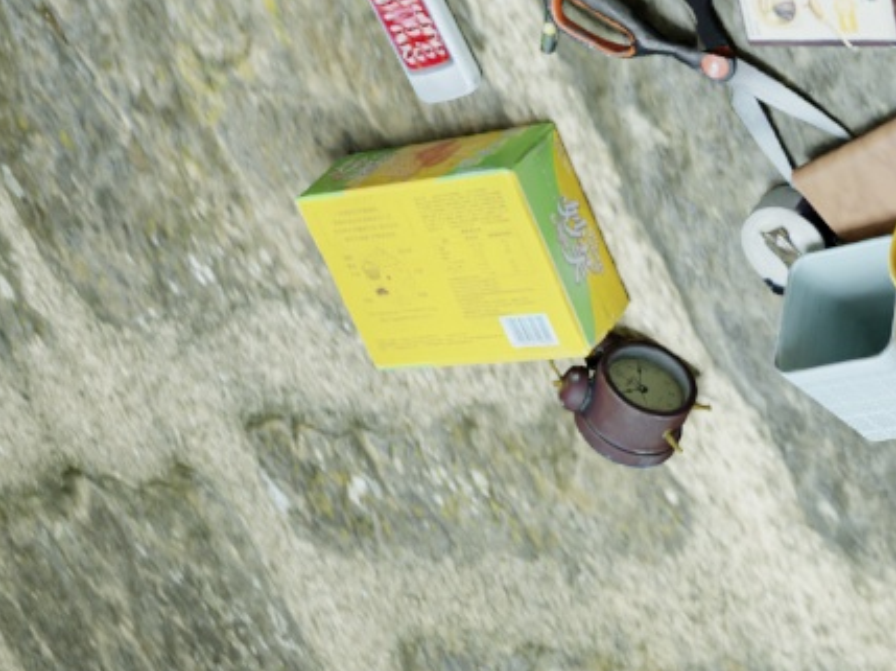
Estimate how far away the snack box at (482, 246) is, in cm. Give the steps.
Opposite edges: (315, 243), (607, 243)
Actual size ≈ 21.4 cm
Size in pixels = 607 - 315 = 292 px
Focal length ≈ 1920 px
Distance from the camera = focal length * actual size / size in pixels = 1920 * 21.4 / 292 = 140.7 cm
